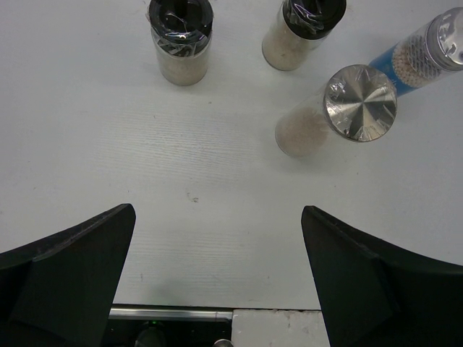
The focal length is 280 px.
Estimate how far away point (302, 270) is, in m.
0.381
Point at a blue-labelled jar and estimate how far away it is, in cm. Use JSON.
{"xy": [427, 50], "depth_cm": 27.2}
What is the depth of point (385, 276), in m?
0.073
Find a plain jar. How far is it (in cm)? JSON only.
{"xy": [358, 103], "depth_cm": 23.7}
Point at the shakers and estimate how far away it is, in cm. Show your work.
Position in the image: (180, 36)
Edge pixels: (153, 43), (210, 43)
Apparent size = 210 − 153 = 57 px
Actual size ≈ 5.6 cm
Depth = focal length × actual size / apparent size = 280 × 5.6 / 57 = 27.5 cm
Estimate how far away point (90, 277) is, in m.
0.102
